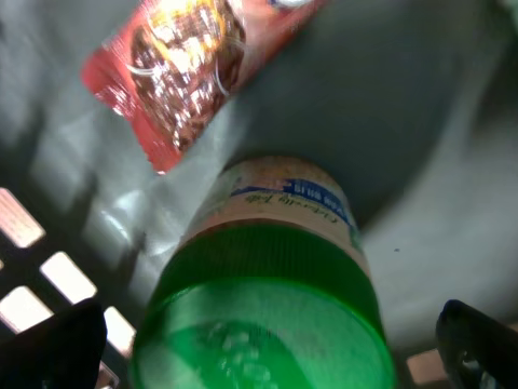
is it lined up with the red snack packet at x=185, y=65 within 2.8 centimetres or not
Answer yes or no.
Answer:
no
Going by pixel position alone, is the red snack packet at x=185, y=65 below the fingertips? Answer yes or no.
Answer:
no
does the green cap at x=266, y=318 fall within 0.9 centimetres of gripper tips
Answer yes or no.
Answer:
no
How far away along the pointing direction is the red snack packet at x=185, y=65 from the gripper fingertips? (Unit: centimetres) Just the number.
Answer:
5.8
